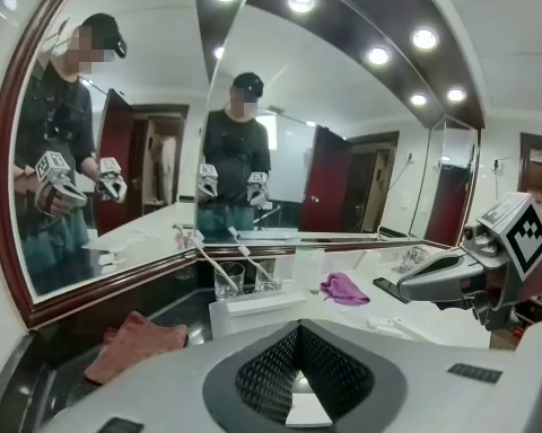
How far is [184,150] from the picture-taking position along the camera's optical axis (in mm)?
1933

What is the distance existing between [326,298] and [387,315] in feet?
0.656

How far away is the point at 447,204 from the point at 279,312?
5.292 feet

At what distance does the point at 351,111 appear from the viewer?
5.662 feet

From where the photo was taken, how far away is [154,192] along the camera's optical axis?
2.431 meters

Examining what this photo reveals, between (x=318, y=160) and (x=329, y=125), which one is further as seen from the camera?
(x=329, y=125)

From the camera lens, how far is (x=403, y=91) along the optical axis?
2.793ft

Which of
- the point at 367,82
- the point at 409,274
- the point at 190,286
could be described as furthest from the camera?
the point at 367,82

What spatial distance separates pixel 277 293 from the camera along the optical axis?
0.396 m

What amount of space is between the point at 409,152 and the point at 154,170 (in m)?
3.290

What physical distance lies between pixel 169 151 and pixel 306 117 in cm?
196.8

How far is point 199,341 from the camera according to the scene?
283mm

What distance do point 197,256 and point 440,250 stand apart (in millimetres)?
1527

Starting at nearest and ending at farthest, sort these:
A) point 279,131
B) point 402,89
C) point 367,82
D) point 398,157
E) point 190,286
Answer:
point 190,286 → point 402,89 → point 367,82 → point 398,157 → point 279,131

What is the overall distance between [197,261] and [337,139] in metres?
2.154

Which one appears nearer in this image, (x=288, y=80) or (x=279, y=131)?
(x=288, y=80)

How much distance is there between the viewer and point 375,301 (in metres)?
0.457

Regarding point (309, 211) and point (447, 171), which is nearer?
point (447, 171)

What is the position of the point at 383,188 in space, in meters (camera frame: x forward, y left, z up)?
(1.630, -1.224, 0.333)

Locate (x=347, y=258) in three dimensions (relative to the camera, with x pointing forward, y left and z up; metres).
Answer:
(0.650, -0.318, -0.176)

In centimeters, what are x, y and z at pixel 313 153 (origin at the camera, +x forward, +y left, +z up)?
(185.6, -46.7, 72.4)

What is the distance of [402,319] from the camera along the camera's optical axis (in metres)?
0.341

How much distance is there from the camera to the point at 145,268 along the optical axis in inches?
11.93
